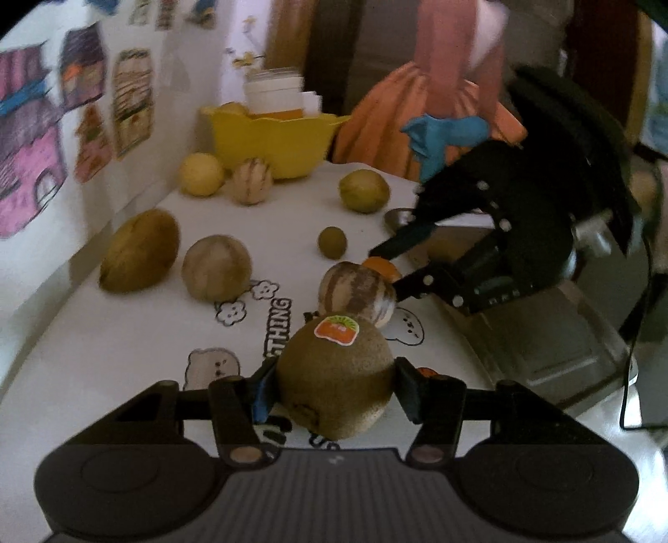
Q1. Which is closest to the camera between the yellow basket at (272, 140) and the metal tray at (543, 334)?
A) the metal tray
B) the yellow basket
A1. A) the metal tray

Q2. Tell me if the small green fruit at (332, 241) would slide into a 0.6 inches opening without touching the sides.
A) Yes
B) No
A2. B) No

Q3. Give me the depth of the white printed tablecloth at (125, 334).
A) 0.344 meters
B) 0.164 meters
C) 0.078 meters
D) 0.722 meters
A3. B) 0.164 meters

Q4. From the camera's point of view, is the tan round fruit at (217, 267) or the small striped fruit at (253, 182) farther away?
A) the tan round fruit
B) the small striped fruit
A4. B) the small striped fruit

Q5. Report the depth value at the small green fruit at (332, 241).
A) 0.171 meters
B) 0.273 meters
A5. B) 0.273 meters

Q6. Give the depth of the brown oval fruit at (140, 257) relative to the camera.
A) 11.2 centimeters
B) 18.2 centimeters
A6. B) 18.2 centimeters

